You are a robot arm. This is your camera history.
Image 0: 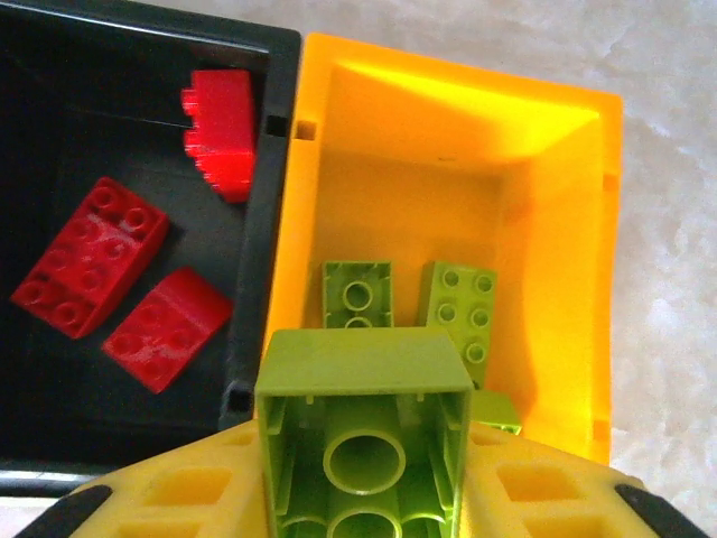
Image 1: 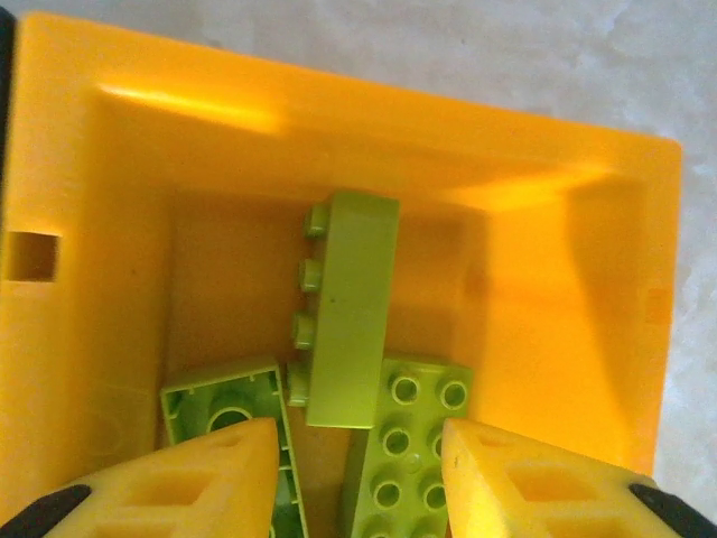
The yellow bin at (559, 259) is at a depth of 0.111 metres.
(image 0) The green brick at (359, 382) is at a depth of 0.068 metres.
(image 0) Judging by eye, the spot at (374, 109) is 0.173 metres from the camera.
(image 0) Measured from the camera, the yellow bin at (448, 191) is 0.231 metres away.
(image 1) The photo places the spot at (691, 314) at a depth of 0.191 metres.
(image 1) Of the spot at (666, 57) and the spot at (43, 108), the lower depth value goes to the spot at (43, 108).
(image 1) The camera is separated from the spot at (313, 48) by 0.151 metres.
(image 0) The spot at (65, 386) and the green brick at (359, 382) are 0.190 metres apart.
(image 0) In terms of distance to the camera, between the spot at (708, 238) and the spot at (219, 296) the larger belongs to the spot at (708, 238).
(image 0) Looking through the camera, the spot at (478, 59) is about 0.243 metres away.
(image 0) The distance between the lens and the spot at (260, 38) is 0.146 metres.
